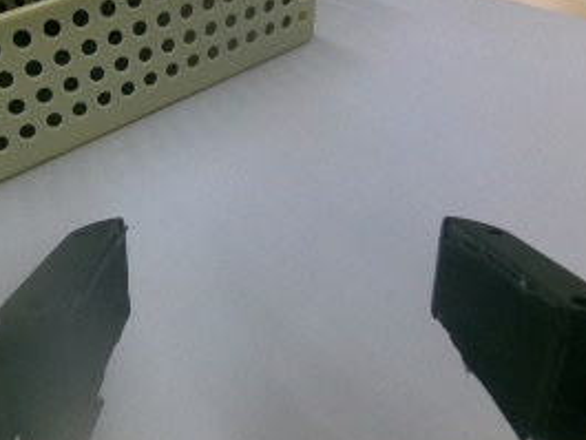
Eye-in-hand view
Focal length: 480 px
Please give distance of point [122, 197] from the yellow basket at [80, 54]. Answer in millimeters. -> 77 millimeters
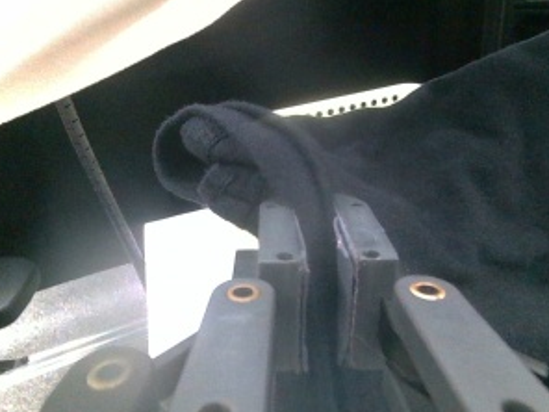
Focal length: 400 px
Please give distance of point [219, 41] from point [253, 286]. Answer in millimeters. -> 1224 millimeters
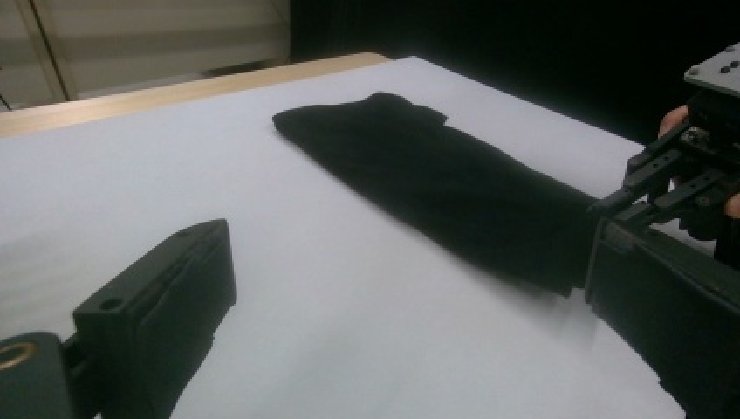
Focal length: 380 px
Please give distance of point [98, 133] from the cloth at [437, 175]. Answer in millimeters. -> 322 millimeters
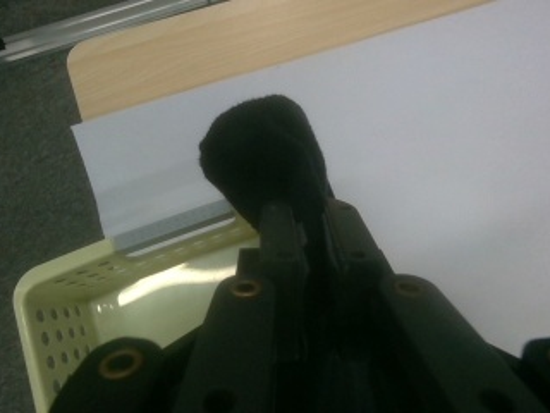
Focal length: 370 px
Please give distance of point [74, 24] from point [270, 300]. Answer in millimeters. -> 1375 millimeters
